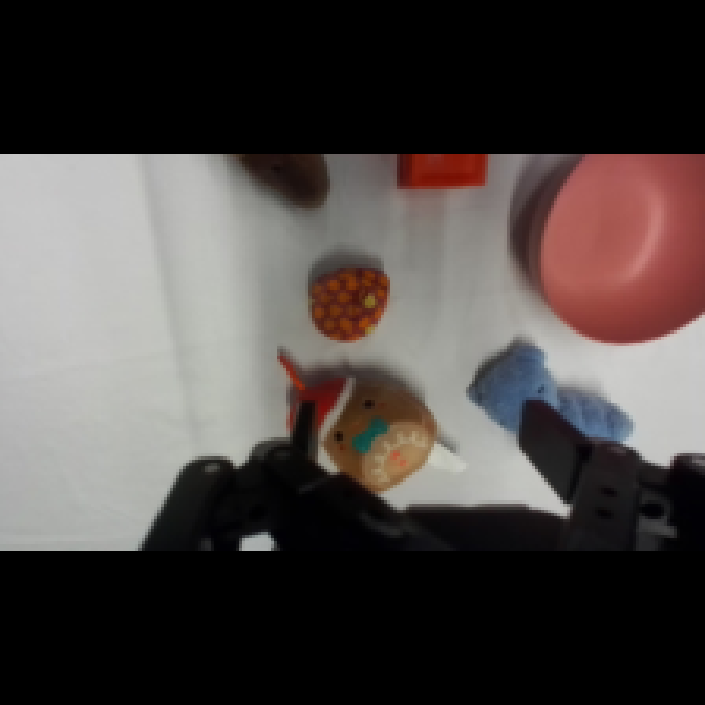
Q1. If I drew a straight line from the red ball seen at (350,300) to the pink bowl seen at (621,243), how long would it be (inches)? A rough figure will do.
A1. Approximately 10 inches.

